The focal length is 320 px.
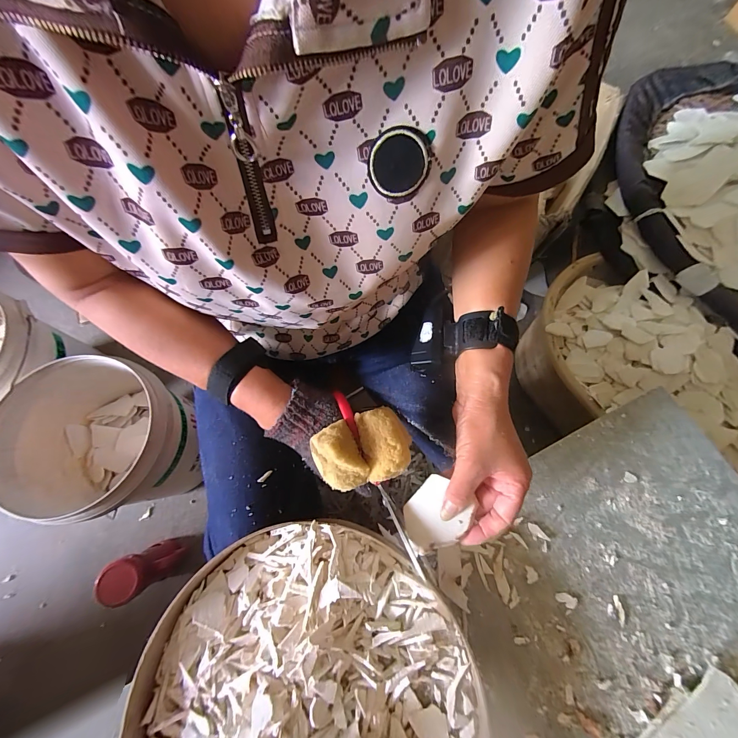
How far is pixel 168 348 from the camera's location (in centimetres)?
27.5

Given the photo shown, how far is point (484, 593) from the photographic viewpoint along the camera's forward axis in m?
0.334

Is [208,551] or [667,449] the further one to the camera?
[208,551]

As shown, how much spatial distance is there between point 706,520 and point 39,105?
2.067 ft

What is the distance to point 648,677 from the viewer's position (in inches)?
12.14

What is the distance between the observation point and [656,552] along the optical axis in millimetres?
346

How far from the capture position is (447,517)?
0.288 metres

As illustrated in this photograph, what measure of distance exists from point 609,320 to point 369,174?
2.499 ft

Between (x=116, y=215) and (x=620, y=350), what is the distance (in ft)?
2.783

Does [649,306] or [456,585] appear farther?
[649,306]

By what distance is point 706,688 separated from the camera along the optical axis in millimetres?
299

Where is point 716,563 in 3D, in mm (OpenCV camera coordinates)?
(370, 207, 341)

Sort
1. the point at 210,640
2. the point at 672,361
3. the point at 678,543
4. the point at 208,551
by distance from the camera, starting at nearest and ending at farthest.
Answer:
the point at 210,640, the point at 678,543, the point at 208,551, the point at 672,361

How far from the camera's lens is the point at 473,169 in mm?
195

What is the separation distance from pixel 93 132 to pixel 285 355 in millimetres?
254

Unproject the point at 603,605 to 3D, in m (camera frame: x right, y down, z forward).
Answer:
(0.241, 0.243, 0.330)

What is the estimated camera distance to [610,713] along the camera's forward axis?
0.987ft

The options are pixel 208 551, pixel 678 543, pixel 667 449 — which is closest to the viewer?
pixel 678 543

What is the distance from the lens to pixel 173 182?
161mm

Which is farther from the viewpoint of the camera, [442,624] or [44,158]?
[442,624]

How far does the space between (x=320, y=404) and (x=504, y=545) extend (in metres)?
0.254

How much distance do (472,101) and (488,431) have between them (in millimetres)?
222

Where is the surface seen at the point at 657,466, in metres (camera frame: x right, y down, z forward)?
(0.339, 0.114, 0.377)
